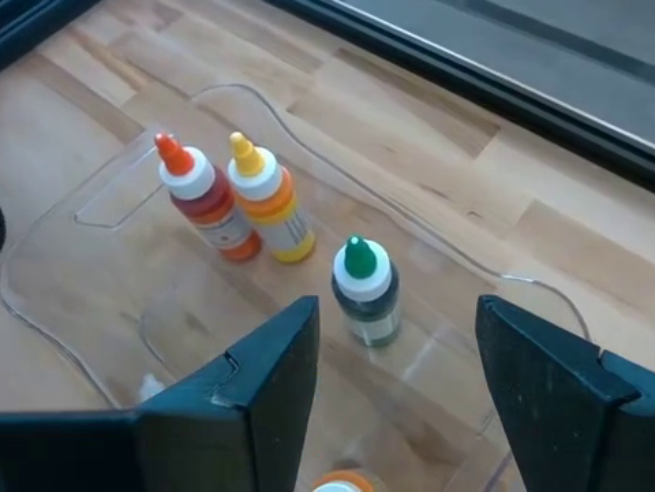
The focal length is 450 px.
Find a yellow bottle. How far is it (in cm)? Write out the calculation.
Location: (262, 182)
Edges: (241, 207), (293, 186)
Span in pixels = sqrt((293 - 241)^2 + (207 - 186)^2) = 56 px
Physical span ≈ 3.2 cm
Distance = focal length * physical span / span in pixels = 450 * 3.2 / 56 = 25.7 cm
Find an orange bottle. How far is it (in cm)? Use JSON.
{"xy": [198, 186], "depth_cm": 24.9}
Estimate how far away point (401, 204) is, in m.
0.338
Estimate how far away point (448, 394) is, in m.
0.276
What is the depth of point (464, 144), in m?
0.356
